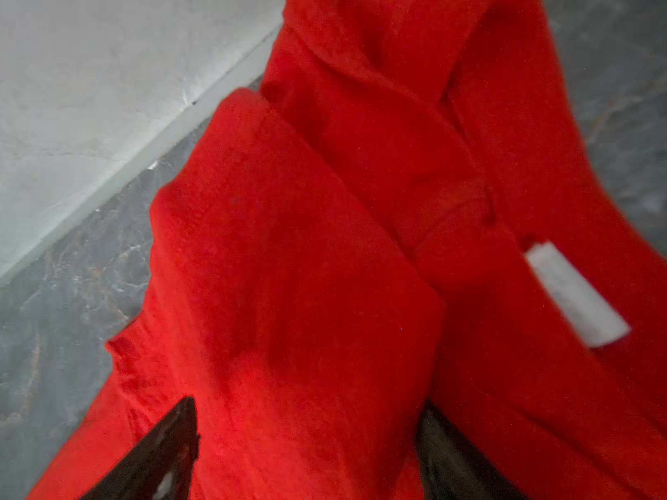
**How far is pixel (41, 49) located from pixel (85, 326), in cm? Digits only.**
15.8

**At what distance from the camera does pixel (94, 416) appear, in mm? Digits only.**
165

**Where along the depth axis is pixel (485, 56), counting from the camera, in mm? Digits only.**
93

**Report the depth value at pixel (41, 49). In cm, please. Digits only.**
11.6

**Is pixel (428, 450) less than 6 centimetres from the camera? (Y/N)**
N

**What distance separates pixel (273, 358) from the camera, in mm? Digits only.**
96

